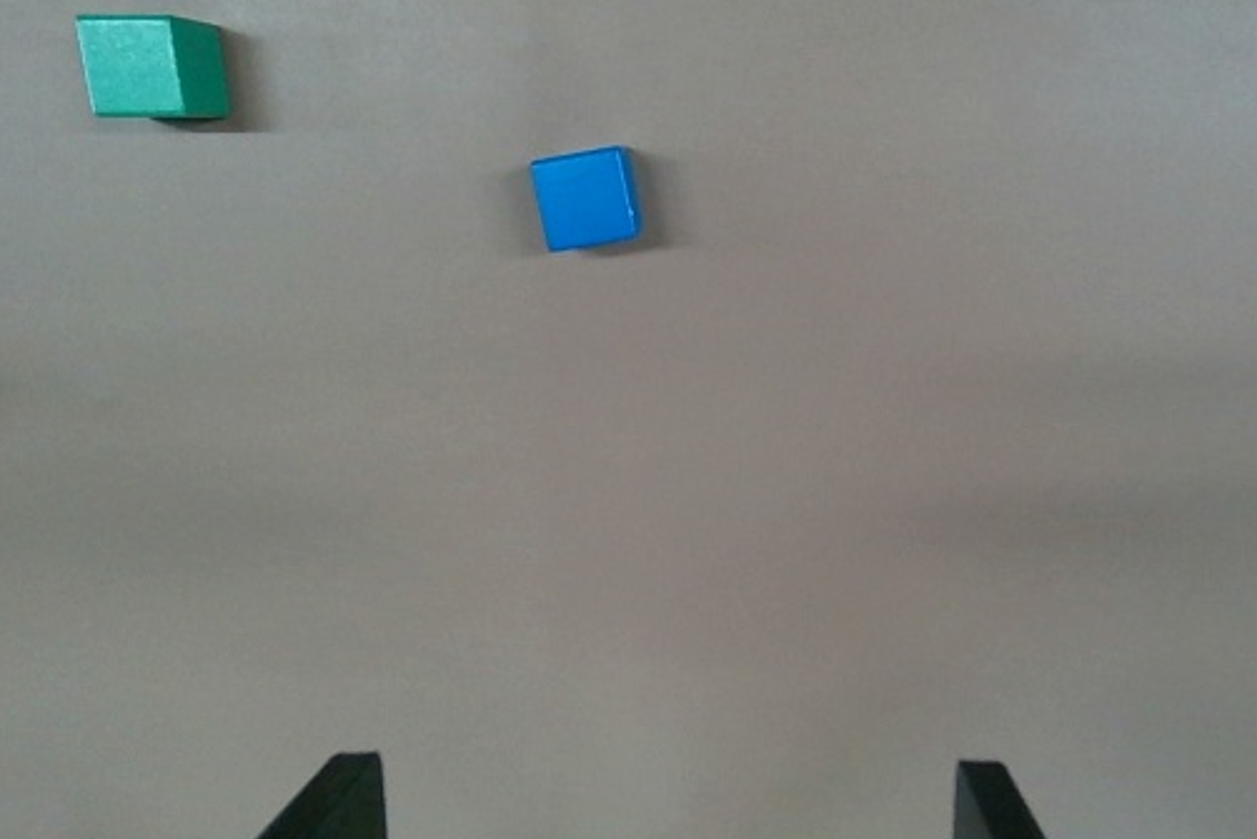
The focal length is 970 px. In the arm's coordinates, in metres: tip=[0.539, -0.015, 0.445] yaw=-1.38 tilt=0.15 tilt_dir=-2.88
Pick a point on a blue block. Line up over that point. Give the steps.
Blue block: pixel (584, 189)
Where the gripper would land: (711, 338)
Offset right in the image ≈ -0.066 m
Offset up in the image ≈ 0.091 m
Image right, in the arm's axes = (cos(yaw), sin(yaw)) = (cos(-1.38), sin(-1.38)) = (0.190, -0.982)
Image up, in the arm's axes = (-sin(yaw), cos(yaw)) = (0.982, 0.190)
Move = offset right × image right + offset up × image up = -0.066 × (0.190, -0.982) + 0.091 × (0.982, 0.190) = (0.077, 0.082) m
New position = tip + move = (0.539, -0.015) + (0.077, 0.082) = (0.616, 0.067) m
Length of the move = √(0.077² + 0.082²) = 0.112 m
Lined up before the move (within 0.02 m)? 0.112 ≥ 0.02, so no
